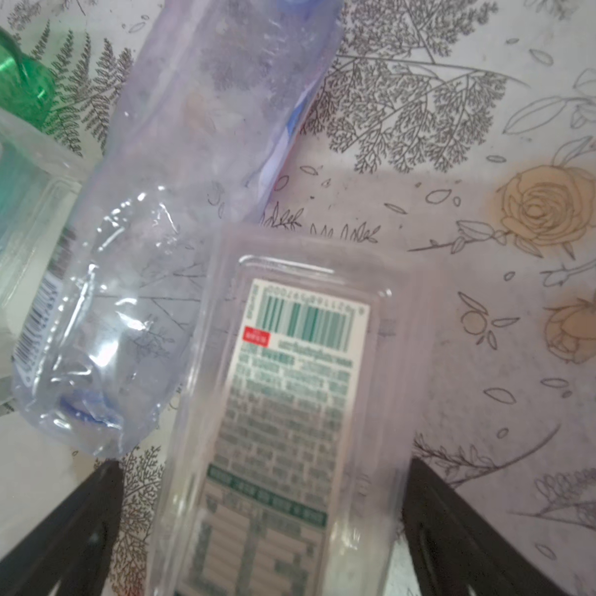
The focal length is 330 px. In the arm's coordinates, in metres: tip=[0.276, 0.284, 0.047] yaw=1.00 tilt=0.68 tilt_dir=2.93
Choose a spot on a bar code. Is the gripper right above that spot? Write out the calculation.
Bar code: at (310, 324)
Going straight down, the gripper lands at: (259, 481)
Gap right in the image ≈ 0.020 m
Gap up in the image ≈ 0.040 m
Image right, in the arm's axes = (cos(yaw), sin(yaw)) = (cos(1.00), sin(1.00)) = (0.540, 0.841)
Image up, in the arm's axes = (-sin(yaw), cos(yaw)) = (-0.841, 0.540)
Move = gap right × image right + gap up × image up = 0.020 × (0.540, 0.841) + 0.040 × (-0.841, 0.540) = (-0.023, 0.038) m
New position = tip + move = (0.276, 0.284) + (-0.023, 0.038) = (0.253, 0.322) m
Length of the move = √((-0.023)² + 0.038²) = 0.044 m
Lined up (within 0.02 m)? 0.044 ≥ 0.02, so no
